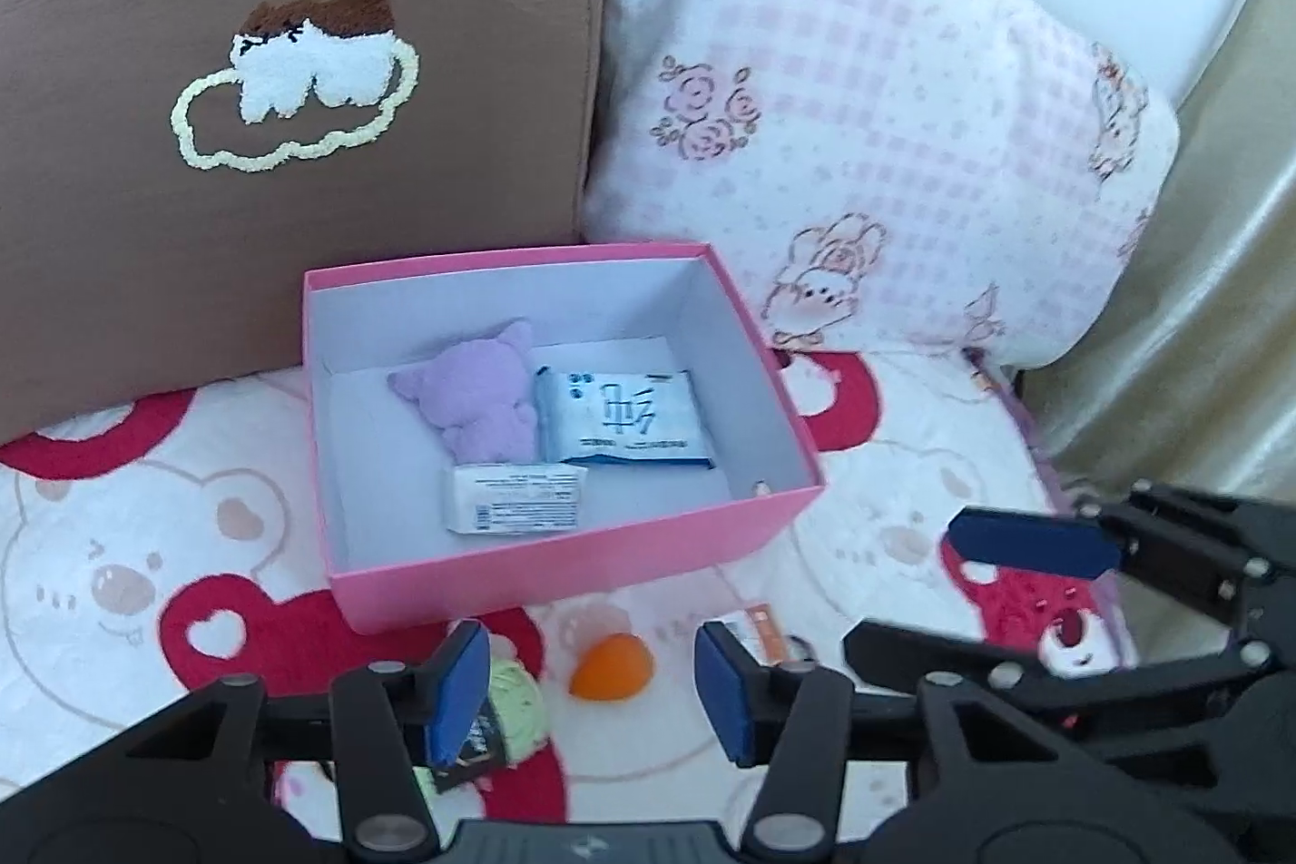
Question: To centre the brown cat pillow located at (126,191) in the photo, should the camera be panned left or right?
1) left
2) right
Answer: 1) left

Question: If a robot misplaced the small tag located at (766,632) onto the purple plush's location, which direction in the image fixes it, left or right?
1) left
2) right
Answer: 2) right

